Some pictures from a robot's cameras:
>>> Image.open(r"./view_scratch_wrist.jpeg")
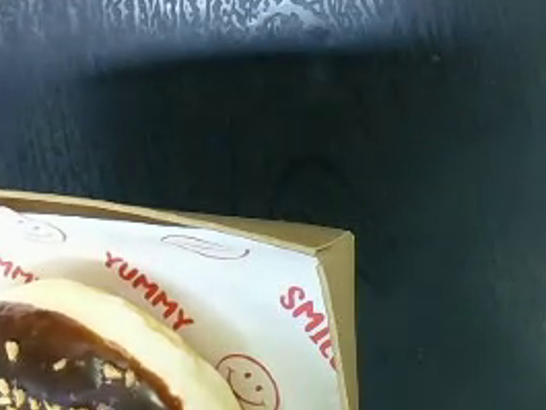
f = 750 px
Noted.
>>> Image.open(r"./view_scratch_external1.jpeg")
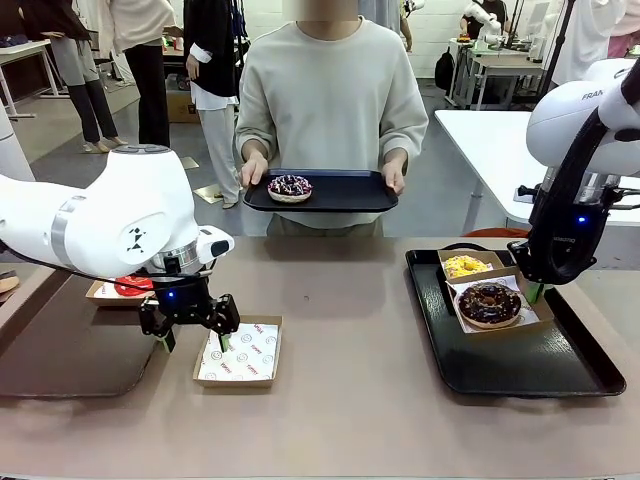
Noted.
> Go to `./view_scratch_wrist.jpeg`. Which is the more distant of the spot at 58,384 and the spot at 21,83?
The spot at 21,83 is further.
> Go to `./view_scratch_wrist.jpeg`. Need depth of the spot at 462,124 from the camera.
It's about 22.6 centimeters away.
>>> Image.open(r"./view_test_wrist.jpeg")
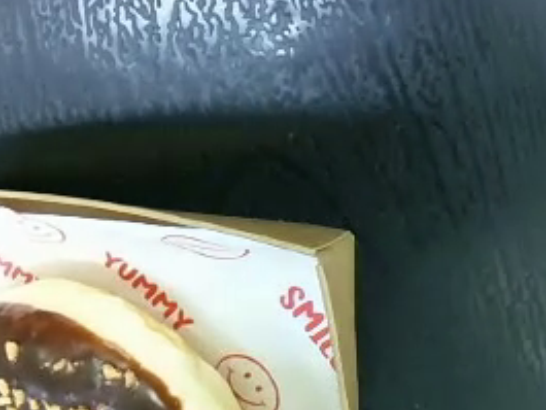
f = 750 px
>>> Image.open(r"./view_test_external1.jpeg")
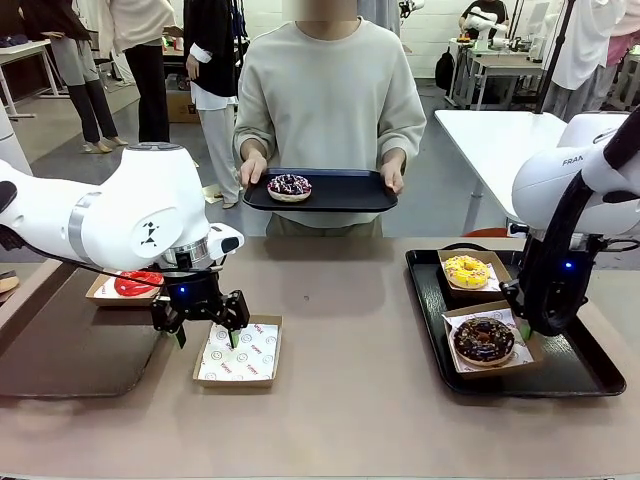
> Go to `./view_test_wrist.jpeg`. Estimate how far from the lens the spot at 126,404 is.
12.9 centimeters from the camera.
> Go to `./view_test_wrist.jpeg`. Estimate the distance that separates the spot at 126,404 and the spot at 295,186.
roughly 7.4 centimeters
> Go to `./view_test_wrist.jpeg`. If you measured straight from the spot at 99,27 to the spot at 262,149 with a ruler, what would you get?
I get 4.9 centimeters.
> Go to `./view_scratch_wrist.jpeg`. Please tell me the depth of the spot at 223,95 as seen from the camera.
Roughly 23.7 centimeters from the viewpoint.
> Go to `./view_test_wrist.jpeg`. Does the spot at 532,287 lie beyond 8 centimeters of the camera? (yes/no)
yes
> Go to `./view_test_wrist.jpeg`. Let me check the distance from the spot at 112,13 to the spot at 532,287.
Just about 12.5 centimeters.
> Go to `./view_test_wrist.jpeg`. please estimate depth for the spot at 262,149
About 18.0 centimeters.
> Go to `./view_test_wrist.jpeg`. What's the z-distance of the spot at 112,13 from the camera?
The camera is 17.2 centimeters from the spot at 112,13.
